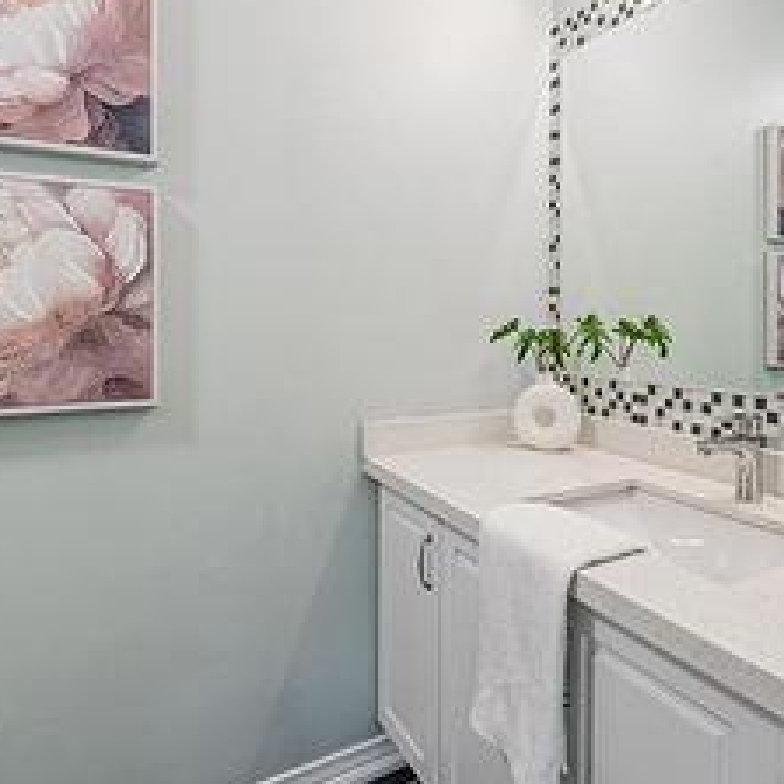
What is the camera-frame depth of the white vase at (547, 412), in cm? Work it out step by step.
Edges: (547, 374), (547, 451)
Physical size across the view ≈ 19.7 cm
Apparent size = 451 − 374 = 77 px
Focal length ≈ 630 px
Distance = focal length × physical size ÷ apparent size = 630 × 19.7 ÷ 77 = 161.2 cm
